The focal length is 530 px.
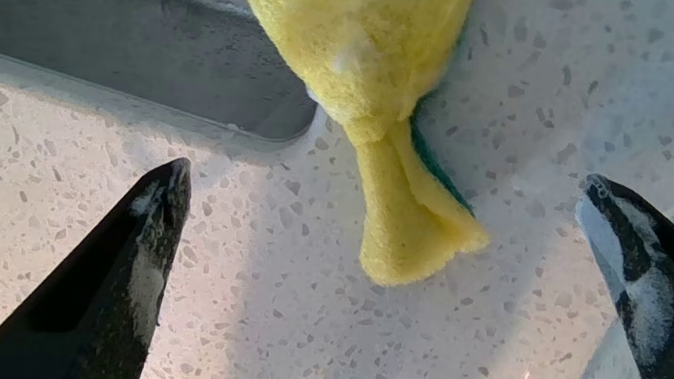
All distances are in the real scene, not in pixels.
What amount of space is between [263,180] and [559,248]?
0.09 meters

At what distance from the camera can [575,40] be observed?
129 mm

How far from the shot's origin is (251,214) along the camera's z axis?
0.16 metres

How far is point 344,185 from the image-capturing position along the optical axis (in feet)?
0.49

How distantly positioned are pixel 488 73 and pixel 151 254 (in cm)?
9.3

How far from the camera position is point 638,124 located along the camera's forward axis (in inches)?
5.20

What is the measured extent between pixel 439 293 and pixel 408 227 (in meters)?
0.04

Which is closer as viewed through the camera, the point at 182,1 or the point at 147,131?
the point at 147,131

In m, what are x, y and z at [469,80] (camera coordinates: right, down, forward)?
(0.034, -0.028, 0.136)

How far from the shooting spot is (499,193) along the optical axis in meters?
0.14

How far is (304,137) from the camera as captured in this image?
0.15 m

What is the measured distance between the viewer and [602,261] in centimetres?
10.7

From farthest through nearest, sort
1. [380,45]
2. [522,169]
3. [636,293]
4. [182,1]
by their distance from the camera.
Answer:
[182,1]
[522,169]
[380,45]
[636,293]

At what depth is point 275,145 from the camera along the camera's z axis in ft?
0.51

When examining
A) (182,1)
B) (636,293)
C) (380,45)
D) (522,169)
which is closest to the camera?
(636,293)

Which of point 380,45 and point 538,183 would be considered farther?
point 538,183

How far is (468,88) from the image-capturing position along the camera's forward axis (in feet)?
0.45

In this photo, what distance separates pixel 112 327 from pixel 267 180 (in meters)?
0.08

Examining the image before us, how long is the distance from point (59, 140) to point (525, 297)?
5.85 inches

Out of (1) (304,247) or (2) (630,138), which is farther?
(1) (304,247)

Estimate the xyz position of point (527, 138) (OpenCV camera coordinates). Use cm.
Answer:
(5.0, -1.3, 13.8)

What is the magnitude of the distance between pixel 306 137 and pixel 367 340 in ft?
0.22

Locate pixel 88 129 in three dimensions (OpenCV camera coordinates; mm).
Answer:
(-75, -18, 158)
